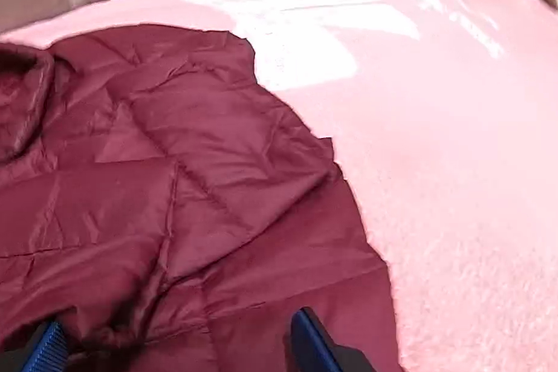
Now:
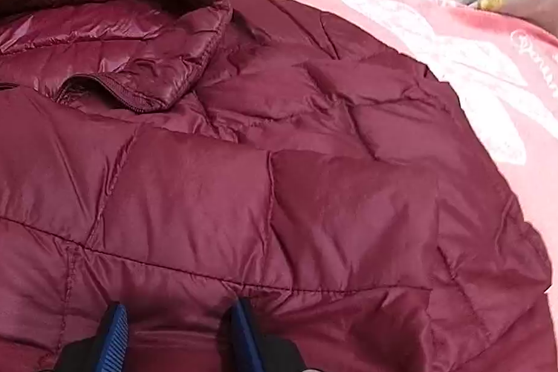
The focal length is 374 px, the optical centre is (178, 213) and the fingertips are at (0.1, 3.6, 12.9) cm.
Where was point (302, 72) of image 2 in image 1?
[104, 89]
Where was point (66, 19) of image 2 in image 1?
out of view
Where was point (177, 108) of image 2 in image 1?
[27, 149]
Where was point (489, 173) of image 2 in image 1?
[258, 104]
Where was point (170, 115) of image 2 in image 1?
[22, 158]
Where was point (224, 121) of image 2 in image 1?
[51, 150]
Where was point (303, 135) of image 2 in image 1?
[95, 140]
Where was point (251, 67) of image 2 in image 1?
[74, 99]
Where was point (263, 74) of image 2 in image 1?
[81, 101]
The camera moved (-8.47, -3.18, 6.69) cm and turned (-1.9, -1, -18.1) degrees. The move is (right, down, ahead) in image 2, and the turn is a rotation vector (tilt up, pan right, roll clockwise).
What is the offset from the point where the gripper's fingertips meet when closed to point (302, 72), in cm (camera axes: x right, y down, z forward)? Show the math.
In image 1: (104, 89)
Lens distortion: too large to triangulate
Depth ≈ 18.8 cm
Right of the camera ≈ 6.9 cm
Down from the camera ≈ -7.8 cm
Offset = (right, down, depth) − fingertips = (6.9, -7.8, 18.8) − (0.1, 3.6, 12.9) = (6.8, -11.4, 5.9) cm
Would the fingertips close on that exact spot? no
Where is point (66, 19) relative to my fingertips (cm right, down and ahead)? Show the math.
In image 1: out of view, so can't triangulate
Depth ≈ 24.7 cm
Right of the camera ≈ -8.5 cm
Down from the camera ≈ -14.7 cm
Offset = (right, down, depth) − fingertips = (-8.5, -14.7, 24.7) − (0.1, 3.6, 12.9) = (-8.6, -18.3, 11.8) cm
Would the fingertips close on that exact spot? no
